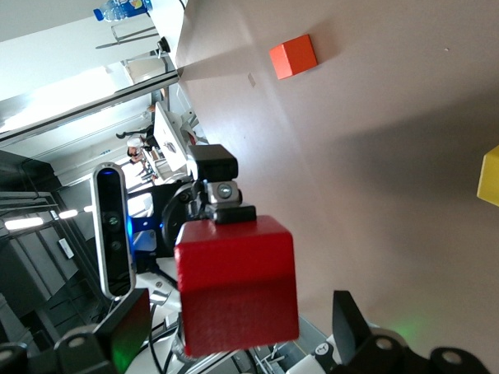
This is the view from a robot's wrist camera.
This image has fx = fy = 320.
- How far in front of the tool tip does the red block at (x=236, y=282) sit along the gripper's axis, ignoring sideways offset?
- 42 millimetres forward.
